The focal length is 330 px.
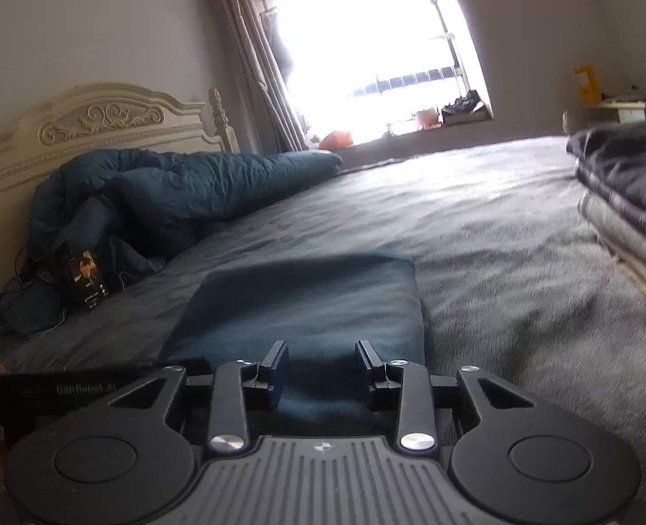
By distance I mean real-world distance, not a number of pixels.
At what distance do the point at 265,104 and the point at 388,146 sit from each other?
3.109 ft

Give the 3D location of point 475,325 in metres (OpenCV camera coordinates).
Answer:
(0.114, 0.047, 0.222)

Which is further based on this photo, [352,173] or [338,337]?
[352,173]

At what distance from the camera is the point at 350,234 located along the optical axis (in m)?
0.570

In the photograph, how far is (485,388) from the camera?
76 mm

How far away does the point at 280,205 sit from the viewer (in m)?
1.167

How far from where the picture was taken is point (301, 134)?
2.322m

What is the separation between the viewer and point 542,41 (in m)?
1.456

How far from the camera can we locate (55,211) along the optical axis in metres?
0.785

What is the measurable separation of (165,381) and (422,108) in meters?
3.038

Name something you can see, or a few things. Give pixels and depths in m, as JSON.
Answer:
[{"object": "phone", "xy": [88, 279], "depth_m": 0.646}, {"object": "rumpled blue duvet", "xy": [173, 194], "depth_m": 0.884}, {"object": "cream headboard", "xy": [94, 124], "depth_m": 1.082}]

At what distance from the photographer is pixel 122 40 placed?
1224 mm

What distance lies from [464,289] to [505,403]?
0.221 metres

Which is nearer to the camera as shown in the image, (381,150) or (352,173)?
(352,173)

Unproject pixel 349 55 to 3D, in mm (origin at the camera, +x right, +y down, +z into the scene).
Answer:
(229, -1851, 2485)

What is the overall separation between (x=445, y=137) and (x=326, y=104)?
1164mm

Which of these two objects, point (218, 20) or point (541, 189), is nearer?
point (541, 189)

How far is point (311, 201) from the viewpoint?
3.475ft
